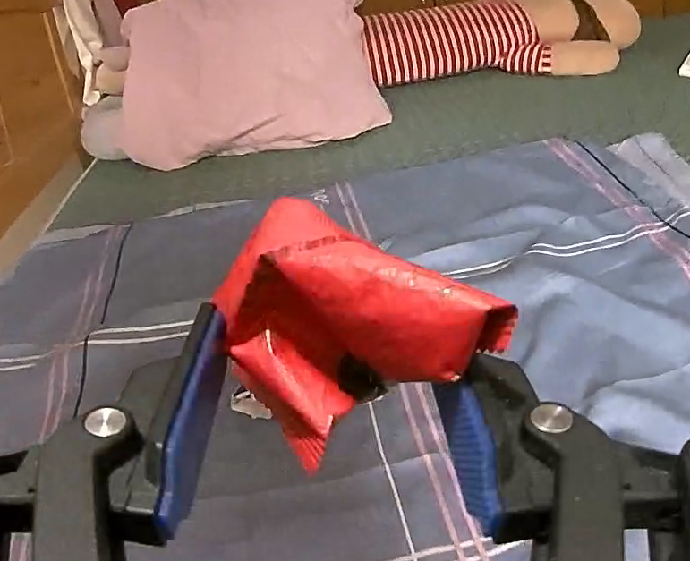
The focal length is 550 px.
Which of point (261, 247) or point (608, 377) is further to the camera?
point (608, 377)

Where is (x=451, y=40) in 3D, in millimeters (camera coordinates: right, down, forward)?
(229, -499, 1072)

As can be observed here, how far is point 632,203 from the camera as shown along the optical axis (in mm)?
626

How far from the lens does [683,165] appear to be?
0.659 m

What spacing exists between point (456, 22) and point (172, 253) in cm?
79.3

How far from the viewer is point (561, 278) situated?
21.13 inches

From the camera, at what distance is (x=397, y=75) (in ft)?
3.559

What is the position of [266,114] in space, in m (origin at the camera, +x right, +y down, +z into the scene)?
(-0.136, -0.283, 0.915)

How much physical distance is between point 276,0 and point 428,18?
333 millimetres

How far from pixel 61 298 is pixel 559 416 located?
702 millimetres

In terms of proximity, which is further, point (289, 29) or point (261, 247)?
point (289, 29)

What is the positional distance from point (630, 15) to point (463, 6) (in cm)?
41.4

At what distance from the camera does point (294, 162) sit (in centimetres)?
88.0

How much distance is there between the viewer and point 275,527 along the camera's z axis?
38.1 cm

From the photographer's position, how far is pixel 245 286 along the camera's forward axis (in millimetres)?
111

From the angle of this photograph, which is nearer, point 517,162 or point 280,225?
point 280,225

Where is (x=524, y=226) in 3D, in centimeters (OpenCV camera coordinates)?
(21.3, -5.9, 62.9)

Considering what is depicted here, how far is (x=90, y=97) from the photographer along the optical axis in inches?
42.19

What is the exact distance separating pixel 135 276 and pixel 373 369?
632mm

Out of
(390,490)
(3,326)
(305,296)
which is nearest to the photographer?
(305,296)

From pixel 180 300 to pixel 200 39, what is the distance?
1.974 feet

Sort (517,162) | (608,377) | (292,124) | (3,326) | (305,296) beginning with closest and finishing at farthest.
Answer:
(305,296) < (608,377) < (3,326) < (517,162) < (292,124)

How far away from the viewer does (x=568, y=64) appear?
101.2cm
